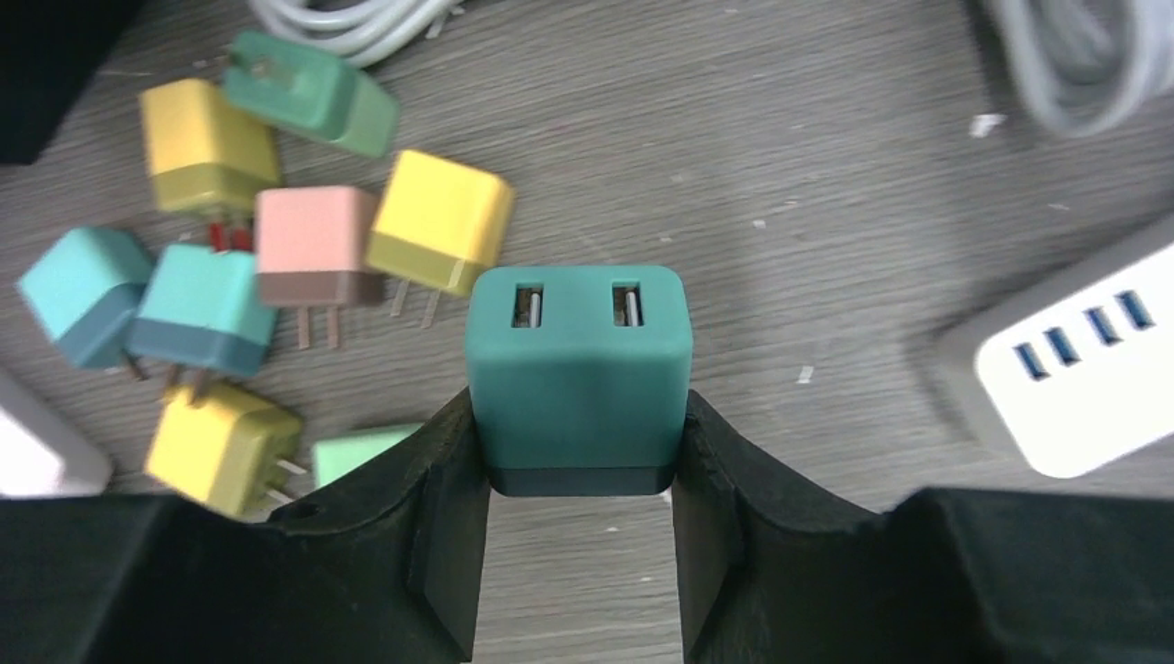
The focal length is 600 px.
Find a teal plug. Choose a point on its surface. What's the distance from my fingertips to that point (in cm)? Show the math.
Where the fingertips would meet: pixel (577, 408), depth ≈ 14.9 cm
Teal plug: pixel (576, 331), depth ≈ 10.9 cm
Forward = object depth - fingertip depth = 10.9 - 14.9 = -4.0 cm
Right of the fingertips ≈ 0.1 cm
Down from the fingertips ≈ -1.9 cm
Total distance = sqrt(forward^2 + right^2 + down^2) = sqrt((-4.0)^2 + 0.1^2 + (-1.9)^2) = 4.4 cm
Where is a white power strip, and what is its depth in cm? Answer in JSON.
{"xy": [1058, 363], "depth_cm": 17.7}
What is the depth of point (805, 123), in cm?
21.4
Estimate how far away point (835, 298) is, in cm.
21.4
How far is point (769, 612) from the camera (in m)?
0.06
